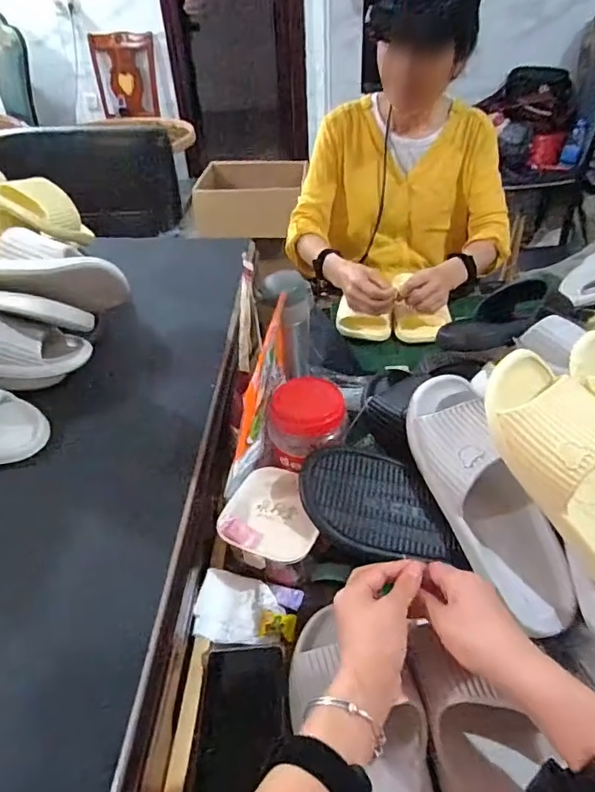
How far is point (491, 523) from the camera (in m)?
0.477
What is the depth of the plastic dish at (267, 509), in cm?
56.2
